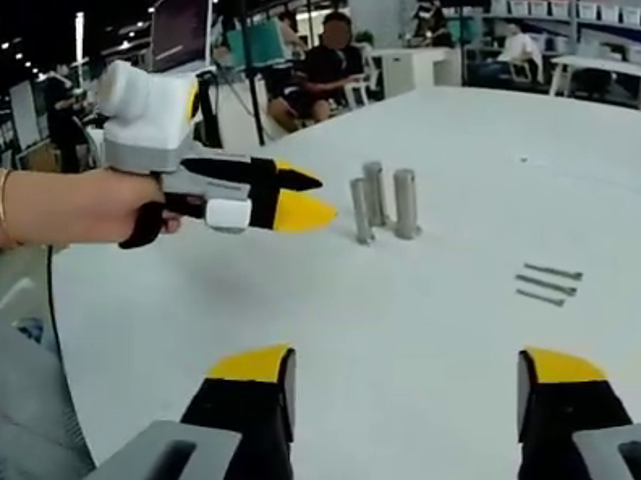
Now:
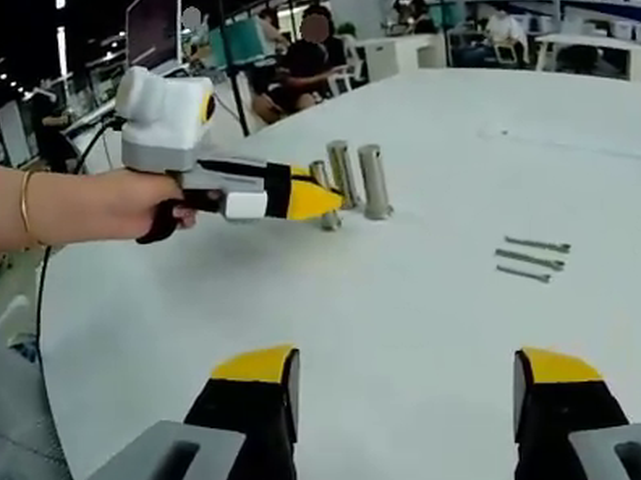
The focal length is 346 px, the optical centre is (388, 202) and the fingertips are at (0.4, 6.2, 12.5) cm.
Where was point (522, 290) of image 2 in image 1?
[536, 312]
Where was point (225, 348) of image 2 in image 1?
[230, 348]
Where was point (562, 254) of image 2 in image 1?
[575, 281]
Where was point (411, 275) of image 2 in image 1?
[437, 293]
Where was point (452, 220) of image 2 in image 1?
[474, 244]
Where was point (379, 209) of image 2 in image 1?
[408, 228]
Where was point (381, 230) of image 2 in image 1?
[408, 249]
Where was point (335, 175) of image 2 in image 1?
[370, 194]
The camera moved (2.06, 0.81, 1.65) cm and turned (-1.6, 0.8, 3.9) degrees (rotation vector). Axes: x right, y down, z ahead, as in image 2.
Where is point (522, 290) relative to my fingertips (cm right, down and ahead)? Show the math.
In image 1: (536, 312)
Lens distortion: too large to triangulate
Depth by eye ≈ 21.0 cm
Right of the camera ≈ 8.8 cm
Down from the camera ≈ 5.8 cm
From the fingertips = (right, down, depth) − fingertips = (8.8, 5.8, 21.0) − (0.4, 6.2, 12.5) = (8.4, -0.4, 8.5) cm
Would the fingertips close on that exact spot? no
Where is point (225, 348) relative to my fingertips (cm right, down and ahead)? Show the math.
In image 1: (230, 348)
Lens distortion: too large to triangulate
Depth by eye ≈ 19.6 cm
Right of the camera ≈ -10.8 cm
Down from the camera ≈ 9.6 cm
From the fingertips = (right, down, depth) − fingertips = (-10.8, 9.6, 19.6) − (0.4, 6.2, 12.5) = (-11.2, 3.4, 7.1) cm
Would the fingertips close on that exact spot? no
